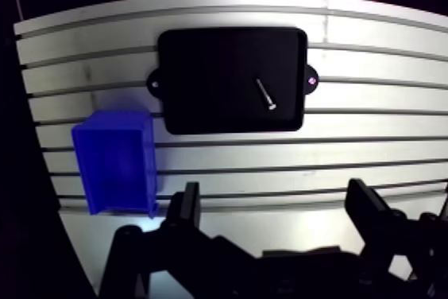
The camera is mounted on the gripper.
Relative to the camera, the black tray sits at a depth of 41.3 cm.
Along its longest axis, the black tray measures 24.3 cm.
